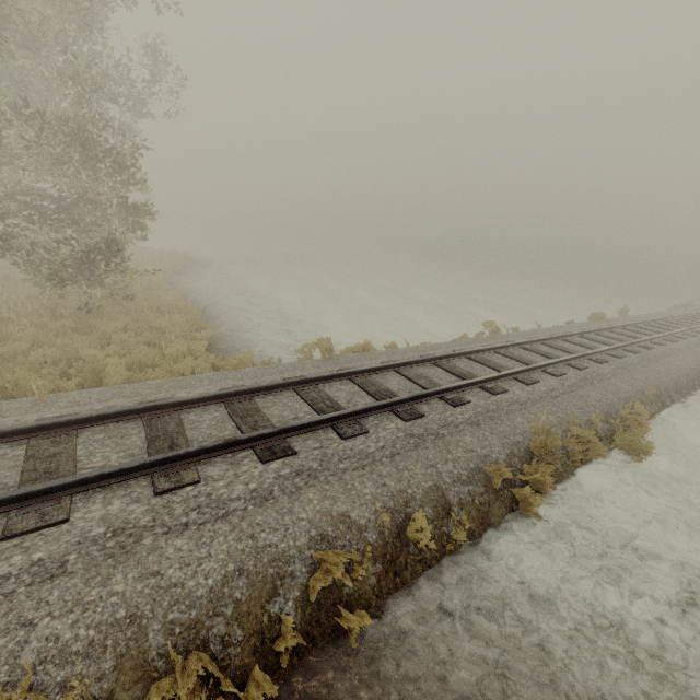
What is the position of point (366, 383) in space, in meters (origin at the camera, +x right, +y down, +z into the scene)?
(0.39, 0.76, 7.99)

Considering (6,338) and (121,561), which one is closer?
(121,561)

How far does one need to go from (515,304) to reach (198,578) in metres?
28.3

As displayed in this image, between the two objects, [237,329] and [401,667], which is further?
[237,329]

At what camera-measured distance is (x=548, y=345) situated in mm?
12516

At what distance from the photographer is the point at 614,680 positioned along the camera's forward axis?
3.76m

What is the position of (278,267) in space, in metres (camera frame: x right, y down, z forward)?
(-6.06, -6.98, 29.59)

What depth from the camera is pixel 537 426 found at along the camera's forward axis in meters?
7.09

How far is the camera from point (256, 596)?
366 cm

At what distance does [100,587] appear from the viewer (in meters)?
3.45

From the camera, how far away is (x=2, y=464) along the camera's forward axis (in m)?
4.64

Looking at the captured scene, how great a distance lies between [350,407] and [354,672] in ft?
13.4

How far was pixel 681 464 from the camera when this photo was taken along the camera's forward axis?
833 cm

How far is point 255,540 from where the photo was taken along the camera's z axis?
4.12 metres

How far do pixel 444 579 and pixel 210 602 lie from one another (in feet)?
9.55

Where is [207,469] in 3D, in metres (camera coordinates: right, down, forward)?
(-2.01, 1.69, 4.94)

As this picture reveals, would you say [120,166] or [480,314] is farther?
[480,314]

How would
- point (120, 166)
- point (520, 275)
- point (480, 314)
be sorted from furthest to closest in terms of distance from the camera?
point (520, 275) → point (480, 314) → point (120, 166)

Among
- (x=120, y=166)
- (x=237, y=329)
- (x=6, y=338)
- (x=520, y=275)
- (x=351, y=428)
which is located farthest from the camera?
(x=520, y=275)

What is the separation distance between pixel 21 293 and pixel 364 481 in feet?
48.1

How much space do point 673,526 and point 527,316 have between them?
62.5 ft

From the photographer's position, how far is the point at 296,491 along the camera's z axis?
4.93 m
